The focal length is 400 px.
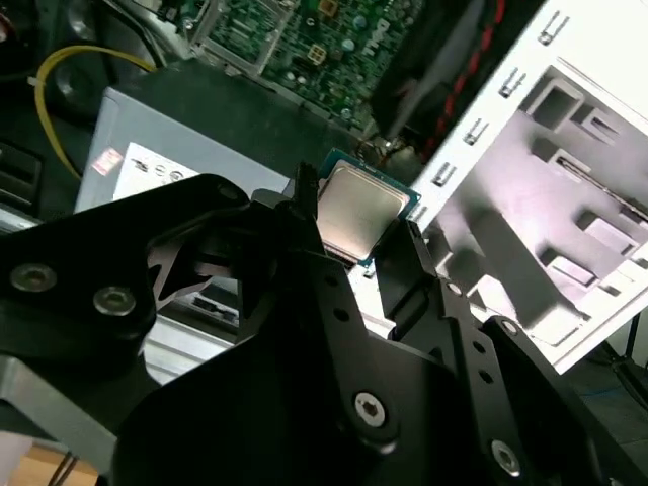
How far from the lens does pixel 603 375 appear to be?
1643 millimetres

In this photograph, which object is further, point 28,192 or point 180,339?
point 180,339

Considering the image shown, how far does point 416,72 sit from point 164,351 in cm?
38.6

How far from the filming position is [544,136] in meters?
0.33

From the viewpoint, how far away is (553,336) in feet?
0.85

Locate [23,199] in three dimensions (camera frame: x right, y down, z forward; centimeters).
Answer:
(-15.4, -2.1, 20.3)

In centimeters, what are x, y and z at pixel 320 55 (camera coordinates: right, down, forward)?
(-0.2, -13.7, 29.5)

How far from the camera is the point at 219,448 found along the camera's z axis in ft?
0.18

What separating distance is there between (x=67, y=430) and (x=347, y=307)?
5.2 cm

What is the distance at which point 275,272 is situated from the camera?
0.318 ft

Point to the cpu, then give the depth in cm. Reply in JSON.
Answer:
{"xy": [357, 211], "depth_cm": 14.8}

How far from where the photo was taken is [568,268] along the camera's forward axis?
388 millimetres

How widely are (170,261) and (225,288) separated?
0.458ft

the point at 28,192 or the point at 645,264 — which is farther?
the point at 645,264

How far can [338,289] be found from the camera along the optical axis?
0.09 meters

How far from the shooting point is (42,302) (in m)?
0.06

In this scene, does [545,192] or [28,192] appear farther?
[545,192]

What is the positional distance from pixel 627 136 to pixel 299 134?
27.8cm
